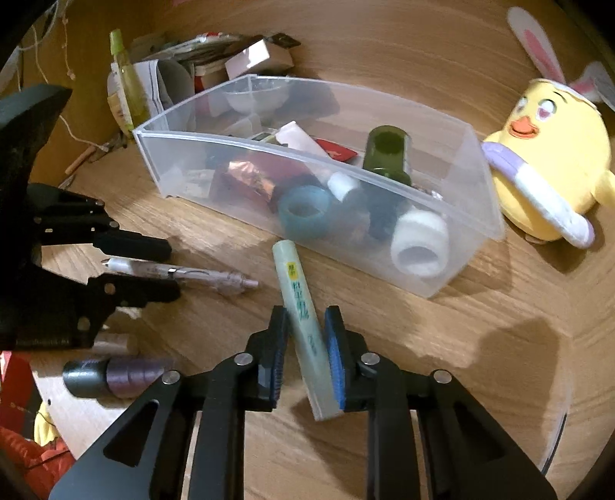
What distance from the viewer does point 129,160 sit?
266mm

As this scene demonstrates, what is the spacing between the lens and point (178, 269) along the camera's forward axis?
143mm

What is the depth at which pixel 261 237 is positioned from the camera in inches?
6.79

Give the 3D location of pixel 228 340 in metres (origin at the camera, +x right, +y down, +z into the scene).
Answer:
(-0.043, 0.049, 0.127)

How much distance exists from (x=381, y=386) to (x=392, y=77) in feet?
1.13

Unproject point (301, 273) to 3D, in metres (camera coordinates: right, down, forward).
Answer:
(-0.001, 0.011, 0.140)

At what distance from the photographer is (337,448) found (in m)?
0.09

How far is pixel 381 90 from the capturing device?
0.26 metres

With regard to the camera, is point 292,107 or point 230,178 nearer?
point 230,178

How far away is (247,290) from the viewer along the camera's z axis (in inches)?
5.78

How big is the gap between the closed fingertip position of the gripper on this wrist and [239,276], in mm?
49

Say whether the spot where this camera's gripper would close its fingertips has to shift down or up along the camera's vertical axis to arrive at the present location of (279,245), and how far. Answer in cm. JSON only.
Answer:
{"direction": "up", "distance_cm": 4.3}

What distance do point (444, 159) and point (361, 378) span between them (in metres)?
0.23

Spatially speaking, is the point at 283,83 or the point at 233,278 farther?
the point at 283,83

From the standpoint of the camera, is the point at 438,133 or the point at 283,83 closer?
the point at 438,133

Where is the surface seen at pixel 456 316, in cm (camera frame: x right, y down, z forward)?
(10.3, 4.1, 13.2)

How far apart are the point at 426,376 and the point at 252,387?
0.06 metres

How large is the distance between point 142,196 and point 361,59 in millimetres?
328

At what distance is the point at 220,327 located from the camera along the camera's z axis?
0.13m

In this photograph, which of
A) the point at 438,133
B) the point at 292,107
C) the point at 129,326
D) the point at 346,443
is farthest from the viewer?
the point at 292,107

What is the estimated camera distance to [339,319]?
0.10 meters

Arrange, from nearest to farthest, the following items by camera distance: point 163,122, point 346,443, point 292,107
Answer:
point 346,443 → point 163,122 → point 292,107

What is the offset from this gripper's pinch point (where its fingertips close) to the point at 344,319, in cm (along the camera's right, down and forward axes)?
(2.3, 0.1, 0.6)

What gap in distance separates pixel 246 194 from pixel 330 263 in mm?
72

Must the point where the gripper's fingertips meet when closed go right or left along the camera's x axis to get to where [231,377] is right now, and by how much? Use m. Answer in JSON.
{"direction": "left", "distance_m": 0.024}

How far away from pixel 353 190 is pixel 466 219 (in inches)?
2.09

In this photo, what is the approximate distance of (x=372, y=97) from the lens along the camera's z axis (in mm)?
189
